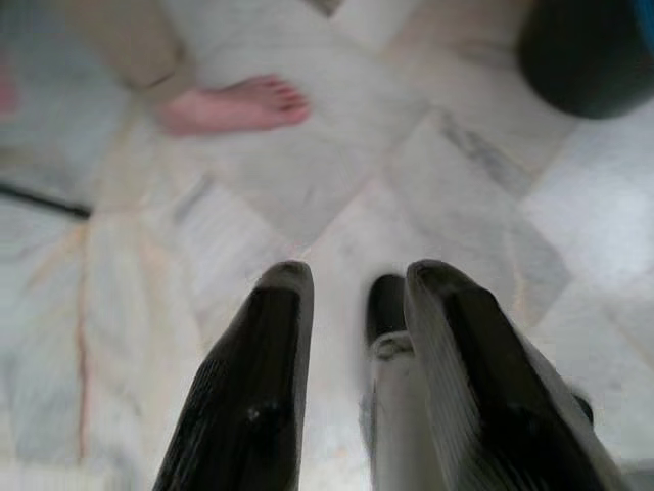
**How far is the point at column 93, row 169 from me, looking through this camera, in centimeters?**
77.1

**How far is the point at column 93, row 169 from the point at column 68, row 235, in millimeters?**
138

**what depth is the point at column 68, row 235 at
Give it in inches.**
28.2

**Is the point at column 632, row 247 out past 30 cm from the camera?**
yes

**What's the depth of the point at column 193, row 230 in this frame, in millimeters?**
671

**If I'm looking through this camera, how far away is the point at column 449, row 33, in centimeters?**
78.3

